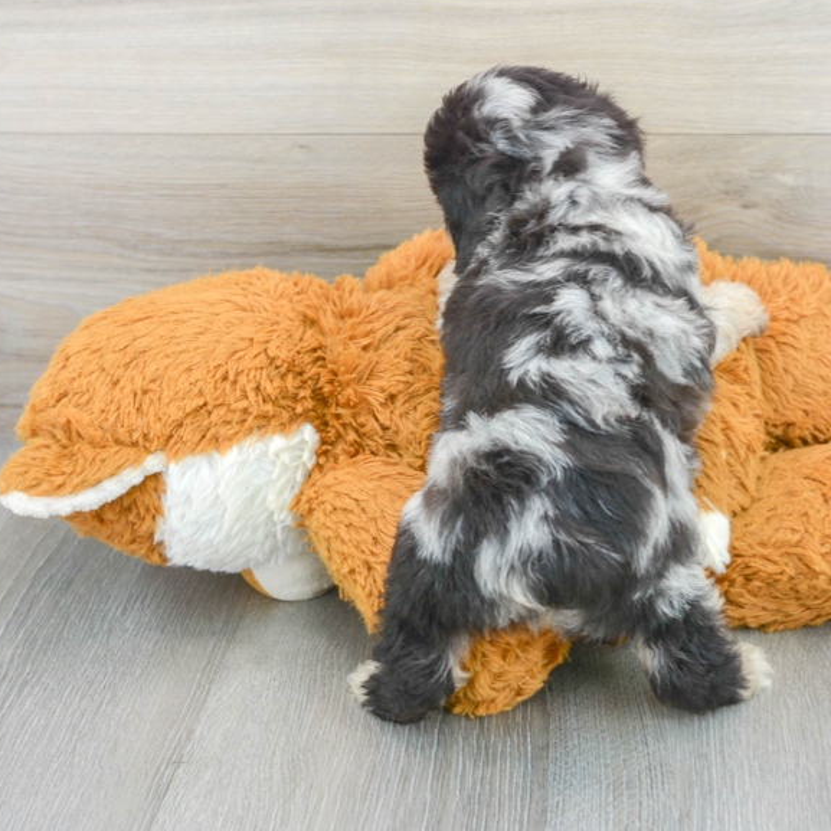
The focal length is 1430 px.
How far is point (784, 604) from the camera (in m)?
0.804
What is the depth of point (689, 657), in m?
0.719
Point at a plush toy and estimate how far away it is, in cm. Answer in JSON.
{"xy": [784, 457], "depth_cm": 85.9}
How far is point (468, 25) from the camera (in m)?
0.898
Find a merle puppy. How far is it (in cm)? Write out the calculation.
Pixel: (563, 408)
Edge pixels: (558, 74), (569, 632)
Span in pixels = √((569 − 558)² + (632 − 74)²) = 558 px
True span ≈ 28.2 cm
Depth = focal length × true span ÷ span in pixels = 1430 × 28.2 ÷ 558 = 72.3 cm
